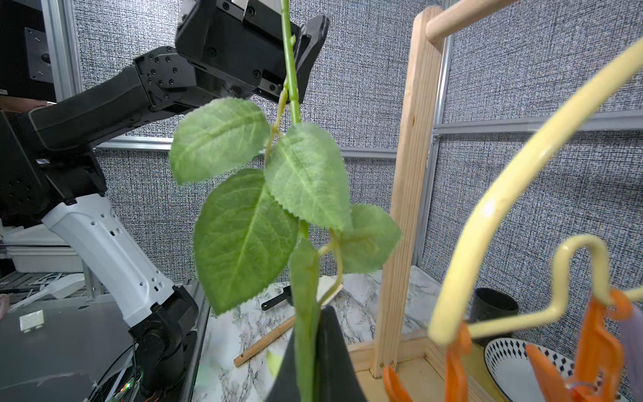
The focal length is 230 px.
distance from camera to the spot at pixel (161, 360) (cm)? 37.1 cm
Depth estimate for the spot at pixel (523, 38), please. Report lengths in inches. 22.2 in
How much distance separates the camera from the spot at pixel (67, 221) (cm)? 31.8 cm
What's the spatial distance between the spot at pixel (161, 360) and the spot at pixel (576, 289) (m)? 0.817 m
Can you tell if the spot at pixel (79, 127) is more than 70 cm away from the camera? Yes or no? no
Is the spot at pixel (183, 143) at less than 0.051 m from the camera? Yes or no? no
